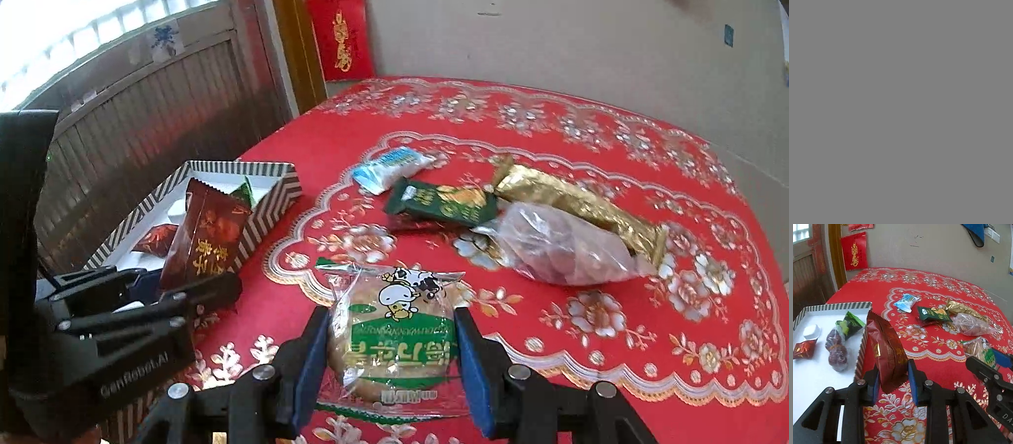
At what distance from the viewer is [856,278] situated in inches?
16.83

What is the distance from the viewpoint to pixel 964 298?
0.395 m

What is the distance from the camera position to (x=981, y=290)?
1.787 feet

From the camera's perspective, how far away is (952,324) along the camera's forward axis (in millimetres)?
271

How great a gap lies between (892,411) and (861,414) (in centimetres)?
10.7

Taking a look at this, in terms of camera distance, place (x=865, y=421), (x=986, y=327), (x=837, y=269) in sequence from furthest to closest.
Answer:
1. (x=837, y=269)
2. (x=986, y=327)
3. (x=865, y=421)

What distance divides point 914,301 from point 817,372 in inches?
11.68

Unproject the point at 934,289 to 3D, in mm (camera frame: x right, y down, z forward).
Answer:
(131, -181, 401)

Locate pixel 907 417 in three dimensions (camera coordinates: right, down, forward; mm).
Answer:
(10, 124, 126)

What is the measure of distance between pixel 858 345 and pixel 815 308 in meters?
0.183

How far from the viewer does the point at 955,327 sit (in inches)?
10.45

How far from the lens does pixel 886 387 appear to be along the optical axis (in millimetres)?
89

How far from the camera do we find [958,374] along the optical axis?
180 millimetres

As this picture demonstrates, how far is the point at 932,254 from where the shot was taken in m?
0.496

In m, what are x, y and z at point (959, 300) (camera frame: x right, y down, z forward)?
(0.224, -0.131, 0.371)

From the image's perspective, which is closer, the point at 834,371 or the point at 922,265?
the point at 834,371

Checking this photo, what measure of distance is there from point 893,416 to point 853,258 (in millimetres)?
768

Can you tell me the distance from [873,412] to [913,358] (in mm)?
119

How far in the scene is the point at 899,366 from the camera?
100 millimetres

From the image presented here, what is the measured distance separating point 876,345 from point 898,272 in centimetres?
52.2

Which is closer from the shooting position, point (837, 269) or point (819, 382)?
point (819, 382)

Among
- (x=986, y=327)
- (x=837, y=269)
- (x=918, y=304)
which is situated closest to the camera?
(x=986, y=327)
